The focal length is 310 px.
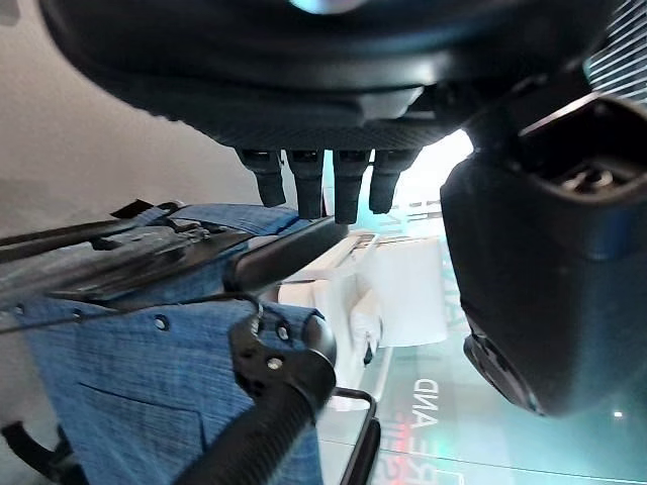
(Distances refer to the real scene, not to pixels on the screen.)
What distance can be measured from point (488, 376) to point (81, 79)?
42.68 inches

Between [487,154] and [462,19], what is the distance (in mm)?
23

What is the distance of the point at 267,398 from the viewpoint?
0.443ft

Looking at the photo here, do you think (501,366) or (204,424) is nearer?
(501,366)

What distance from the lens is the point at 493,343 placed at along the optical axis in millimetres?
72

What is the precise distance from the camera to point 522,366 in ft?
0.226

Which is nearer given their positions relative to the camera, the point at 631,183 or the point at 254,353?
the point at 631,183

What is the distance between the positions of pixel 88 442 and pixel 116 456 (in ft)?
0.182

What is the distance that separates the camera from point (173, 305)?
256 millimetres

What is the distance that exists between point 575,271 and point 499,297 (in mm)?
16

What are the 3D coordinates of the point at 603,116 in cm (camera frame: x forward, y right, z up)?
(4.8, 4.2, 2.1)

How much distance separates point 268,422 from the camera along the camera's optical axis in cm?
12.3

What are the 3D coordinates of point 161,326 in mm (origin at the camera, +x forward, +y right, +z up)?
(265, -152, -65)

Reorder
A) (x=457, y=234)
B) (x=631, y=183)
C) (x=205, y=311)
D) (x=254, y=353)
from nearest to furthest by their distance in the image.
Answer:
(x=631, y=183), (x=457, y=234), (x=254, y=353), (x=205, y=311)

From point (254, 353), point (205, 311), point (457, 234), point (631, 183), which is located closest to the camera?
point (631, 183)

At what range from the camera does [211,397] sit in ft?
0.833

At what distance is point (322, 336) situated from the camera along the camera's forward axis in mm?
194

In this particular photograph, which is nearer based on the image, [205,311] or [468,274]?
[468,274]

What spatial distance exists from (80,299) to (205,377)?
7.38 inches

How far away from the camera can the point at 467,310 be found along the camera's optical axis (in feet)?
0.251

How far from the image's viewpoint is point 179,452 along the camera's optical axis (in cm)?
28.8

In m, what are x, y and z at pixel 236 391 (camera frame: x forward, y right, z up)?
(0.239, -0.079, -0.110)

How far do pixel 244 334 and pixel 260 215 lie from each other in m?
0.443
